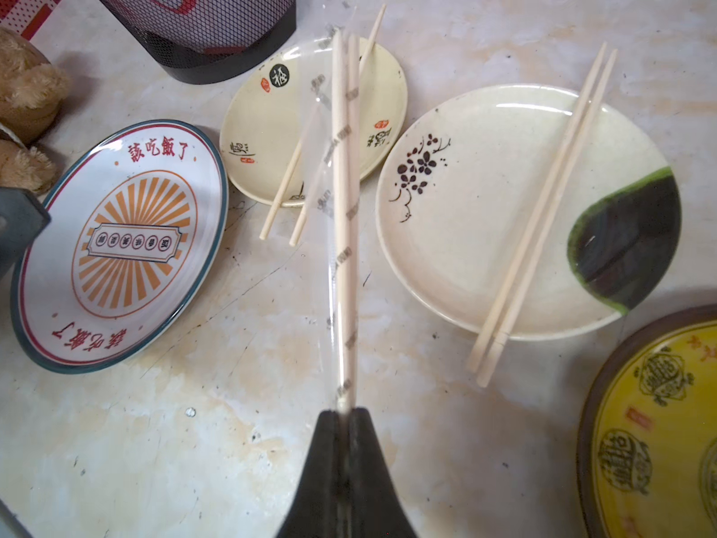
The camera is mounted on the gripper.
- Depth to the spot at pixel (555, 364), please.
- 166 mm
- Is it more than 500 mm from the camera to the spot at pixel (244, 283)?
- Nope
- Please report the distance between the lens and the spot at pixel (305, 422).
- 178 mm
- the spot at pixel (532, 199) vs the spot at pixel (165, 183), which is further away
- The spot at pixel (165, 183)
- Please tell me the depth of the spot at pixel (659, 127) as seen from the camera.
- 199 mm
